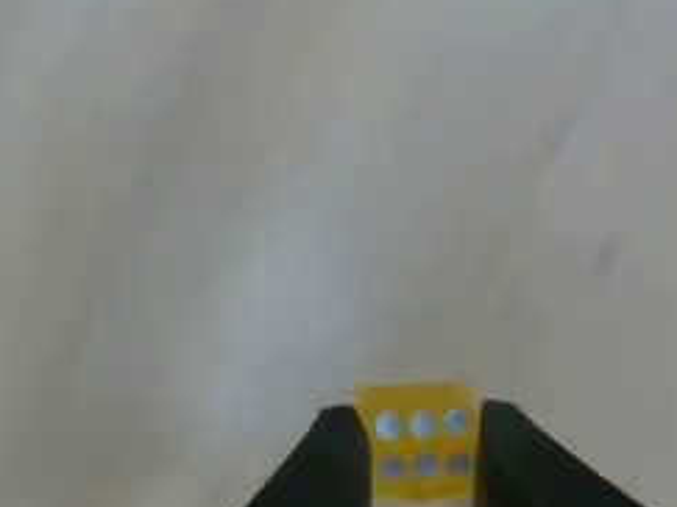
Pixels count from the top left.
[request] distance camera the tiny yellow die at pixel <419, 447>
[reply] roughly 0.104 m
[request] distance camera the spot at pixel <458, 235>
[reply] roughly 0.147 m
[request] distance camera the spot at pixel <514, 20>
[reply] roughly 0.150 m
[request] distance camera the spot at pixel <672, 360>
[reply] roughly 0.142 m
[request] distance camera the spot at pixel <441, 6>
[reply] roughly 0.151 m
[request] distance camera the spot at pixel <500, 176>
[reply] roughly 0.147 m
